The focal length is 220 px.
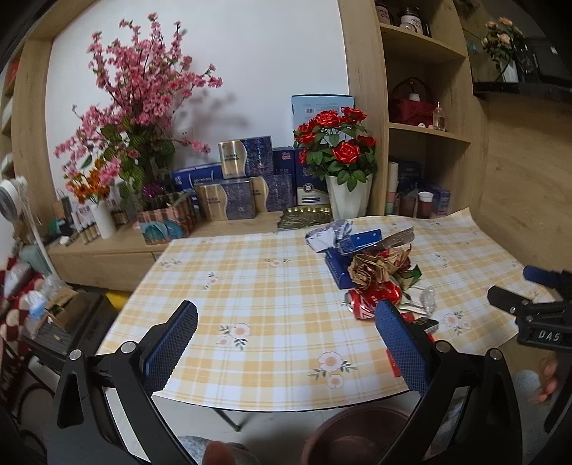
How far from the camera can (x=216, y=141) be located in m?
0.96

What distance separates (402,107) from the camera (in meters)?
0.73

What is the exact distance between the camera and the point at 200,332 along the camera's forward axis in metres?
0.38

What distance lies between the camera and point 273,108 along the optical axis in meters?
0.89

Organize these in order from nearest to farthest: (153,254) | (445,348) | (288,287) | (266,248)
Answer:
(445,348) → (288,287) → (266,248) → (153,254)

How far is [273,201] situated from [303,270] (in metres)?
0.48

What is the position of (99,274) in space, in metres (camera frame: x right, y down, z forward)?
(-0.985, 0.196, 0.852)

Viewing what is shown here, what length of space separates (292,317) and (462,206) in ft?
2.84

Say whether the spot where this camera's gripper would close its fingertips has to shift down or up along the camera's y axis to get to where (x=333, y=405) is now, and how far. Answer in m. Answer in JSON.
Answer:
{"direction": "down", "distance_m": 0.204}

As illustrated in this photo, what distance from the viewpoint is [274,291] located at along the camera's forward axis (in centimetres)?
47.4

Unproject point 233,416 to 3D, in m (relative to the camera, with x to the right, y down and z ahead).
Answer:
(-0.181, 0.641, 0.581)

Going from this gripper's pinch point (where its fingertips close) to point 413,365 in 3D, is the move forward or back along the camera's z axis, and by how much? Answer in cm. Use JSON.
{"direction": "back", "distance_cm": 6.5}

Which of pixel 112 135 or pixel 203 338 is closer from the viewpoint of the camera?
pixel 203 338

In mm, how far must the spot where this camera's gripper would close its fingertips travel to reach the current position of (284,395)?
238

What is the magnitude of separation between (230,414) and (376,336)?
2.089 feet

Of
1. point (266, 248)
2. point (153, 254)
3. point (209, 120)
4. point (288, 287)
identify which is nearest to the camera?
point (288, 287)

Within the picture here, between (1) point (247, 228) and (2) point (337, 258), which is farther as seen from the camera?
(1) point (247, 228)

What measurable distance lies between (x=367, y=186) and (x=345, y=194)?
8.9cm

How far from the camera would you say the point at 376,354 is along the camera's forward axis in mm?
309

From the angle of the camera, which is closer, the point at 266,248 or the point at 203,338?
the point at 203,338

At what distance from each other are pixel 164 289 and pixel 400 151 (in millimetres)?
1135

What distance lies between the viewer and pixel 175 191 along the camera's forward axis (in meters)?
0.97

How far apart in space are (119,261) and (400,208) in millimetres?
1260

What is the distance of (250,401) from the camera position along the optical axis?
0.837 feet

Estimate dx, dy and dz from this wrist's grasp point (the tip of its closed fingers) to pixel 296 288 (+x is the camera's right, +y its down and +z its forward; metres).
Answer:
(0.028, 0.077, 0.347)

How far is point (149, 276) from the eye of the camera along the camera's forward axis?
53.7 centimetres

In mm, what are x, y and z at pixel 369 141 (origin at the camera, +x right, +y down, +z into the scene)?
(290, -328, 662)
